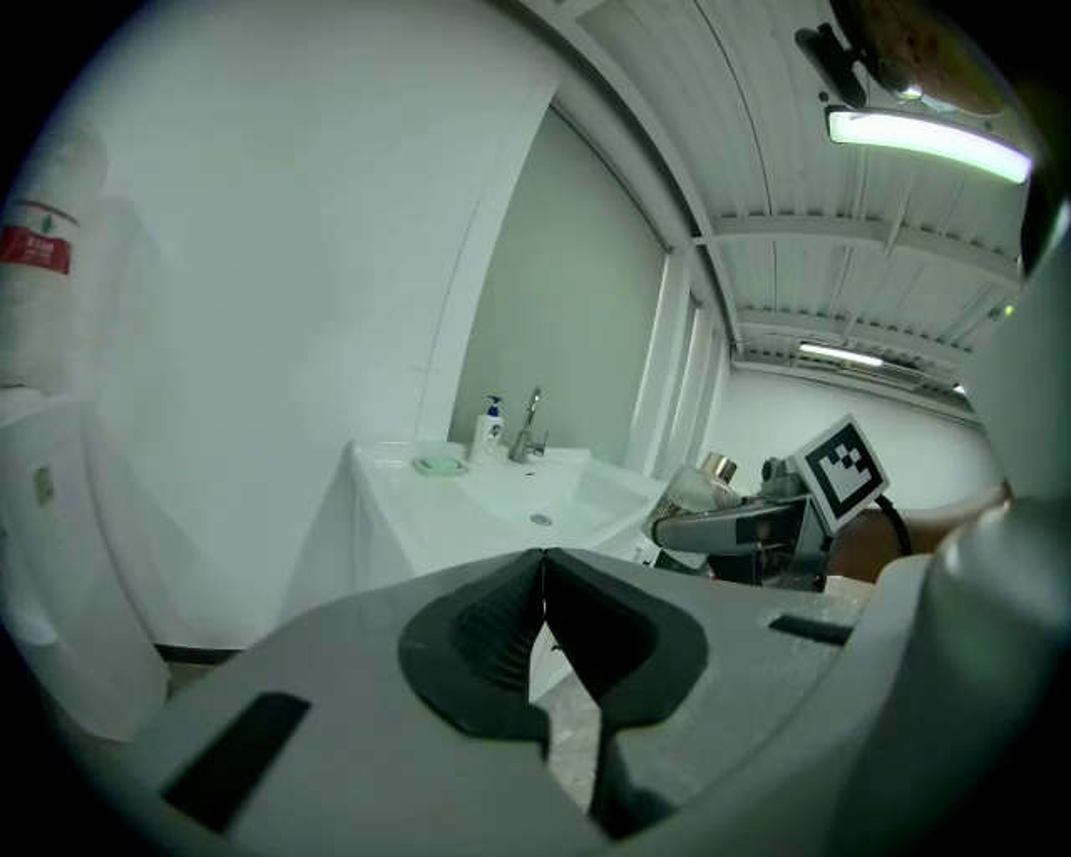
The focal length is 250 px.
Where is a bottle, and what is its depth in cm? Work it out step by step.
Location: (489, 424)
Edges: (481, 463), (495, 396)
Apparent span = √((495 − 481)² + (463 − 396)²) = 68 px
Real span ≈ 20.4 cm
Depth = focal length × real span ÷ apparent span = 250 × 20.4 ÷ 68 = 75.0 cm
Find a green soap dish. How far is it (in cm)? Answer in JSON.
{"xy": [429, 466], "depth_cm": 59.5}
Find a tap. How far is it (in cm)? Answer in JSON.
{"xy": [519, 454], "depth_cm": 86.5}
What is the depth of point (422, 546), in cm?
29.7
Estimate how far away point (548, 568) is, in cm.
9.6
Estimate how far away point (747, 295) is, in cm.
258.4
